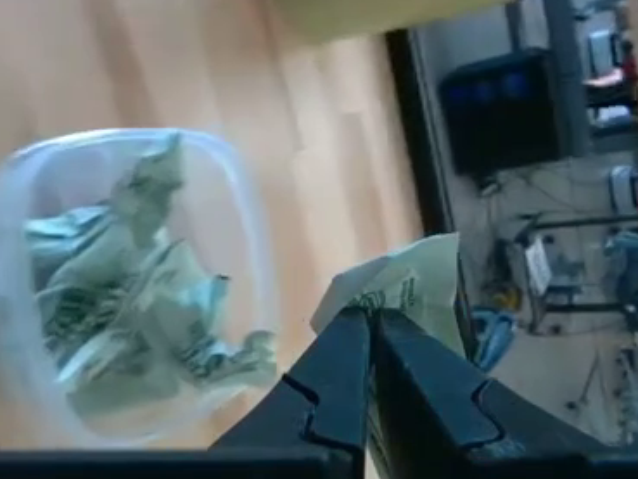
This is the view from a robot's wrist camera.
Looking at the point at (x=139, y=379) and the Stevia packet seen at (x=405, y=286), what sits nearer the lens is the Stevia packet seen at (x=405, y=286).
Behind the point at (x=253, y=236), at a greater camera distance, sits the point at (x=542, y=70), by 223 cm.
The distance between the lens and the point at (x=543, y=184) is 372 cm.
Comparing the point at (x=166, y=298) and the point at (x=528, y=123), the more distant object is the point at (x=528, y=123).
